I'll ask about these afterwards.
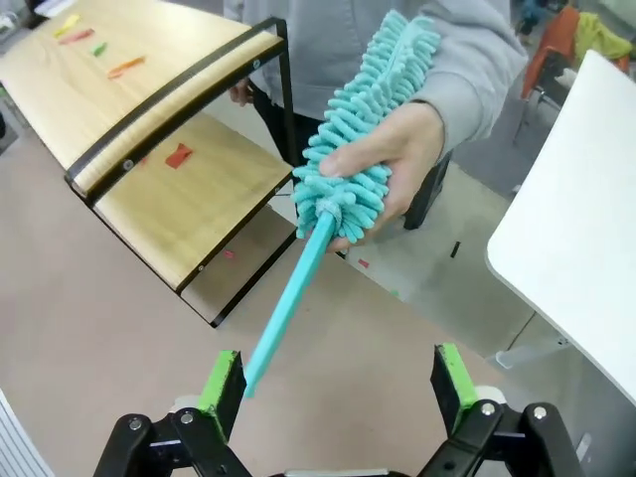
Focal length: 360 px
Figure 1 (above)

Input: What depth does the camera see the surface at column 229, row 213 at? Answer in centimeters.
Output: 40.0 cm.
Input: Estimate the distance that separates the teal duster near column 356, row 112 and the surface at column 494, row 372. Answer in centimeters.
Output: 42.9 cm.
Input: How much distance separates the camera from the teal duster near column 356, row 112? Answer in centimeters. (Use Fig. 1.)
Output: 27.9 cm.
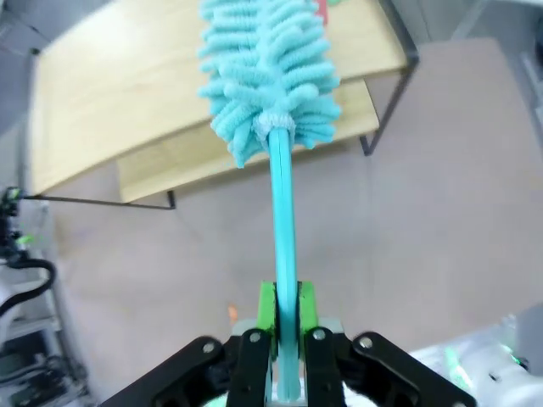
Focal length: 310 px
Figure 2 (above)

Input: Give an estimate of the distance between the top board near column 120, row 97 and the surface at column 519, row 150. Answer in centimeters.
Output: 70.4 cm.
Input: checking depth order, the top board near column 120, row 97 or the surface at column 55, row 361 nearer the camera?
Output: The top board near column 120, row 97.
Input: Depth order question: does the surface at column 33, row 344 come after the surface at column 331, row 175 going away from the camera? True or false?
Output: True.
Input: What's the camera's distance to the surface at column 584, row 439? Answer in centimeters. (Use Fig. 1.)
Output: 108.3 cm.
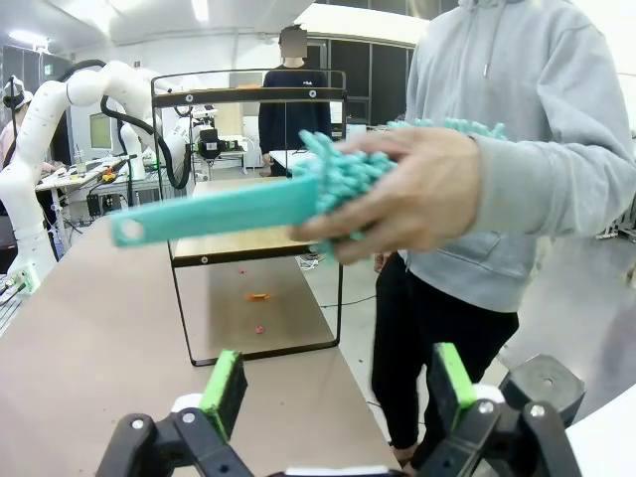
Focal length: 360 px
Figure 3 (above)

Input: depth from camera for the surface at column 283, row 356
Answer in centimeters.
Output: 47.4 cm.
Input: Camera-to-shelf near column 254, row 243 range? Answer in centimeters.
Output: 43.0 cm.
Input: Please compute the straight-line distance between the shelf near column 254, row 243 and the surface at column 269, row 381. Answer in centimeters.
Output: 17.5 cm.
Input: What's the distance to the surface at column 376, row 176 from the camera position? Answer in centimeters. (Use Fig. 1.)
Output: 26.6 cm.
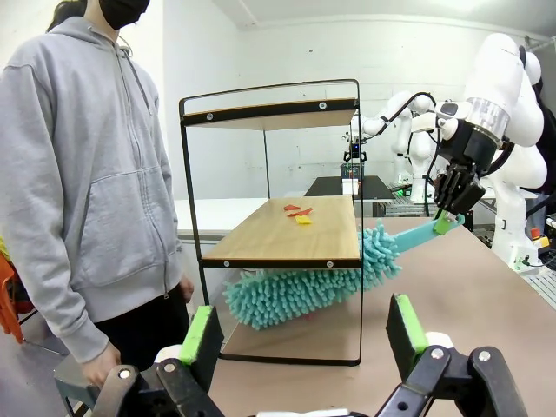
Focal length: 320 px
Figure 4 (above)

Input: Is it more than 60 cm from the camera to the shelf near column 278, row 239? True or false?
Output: False.
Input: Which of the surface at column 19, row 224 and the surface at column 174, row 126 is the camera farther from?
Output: The surface at column 174, row 126.
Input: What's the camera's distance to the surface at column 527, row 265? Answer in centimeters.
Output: 79.3 cm.
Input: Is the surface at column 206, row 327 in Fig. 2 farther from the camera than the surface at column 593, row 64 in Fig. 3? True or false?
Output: True.
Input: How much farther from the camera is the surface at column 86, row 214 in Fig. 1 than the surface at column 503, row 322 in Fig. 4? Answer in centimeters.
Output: 18.0 cm.
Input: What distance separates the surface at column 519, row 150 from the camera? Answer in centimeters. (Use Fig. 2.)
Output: 48.2 cm.
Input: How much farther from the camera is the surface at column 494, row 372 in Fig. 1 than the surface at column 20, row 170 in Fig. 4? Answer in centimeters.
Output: 14.9 cm.
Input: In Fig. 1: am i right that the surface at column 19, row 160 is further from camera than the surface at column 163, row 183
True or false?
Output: True.
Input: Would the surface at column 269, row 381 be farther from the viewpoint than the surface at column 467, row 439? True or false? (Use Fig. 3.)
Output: True.
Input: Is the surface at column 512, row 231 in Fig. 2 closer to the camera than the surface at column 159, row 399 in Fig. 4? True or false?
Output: False.
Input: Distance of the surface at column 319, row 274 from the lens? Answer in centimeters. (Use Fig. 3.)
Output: 249.7 cm.
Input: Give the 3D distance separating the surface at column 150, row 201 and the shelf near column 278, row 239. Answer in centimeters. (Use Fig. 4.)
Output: 29.7 cm.
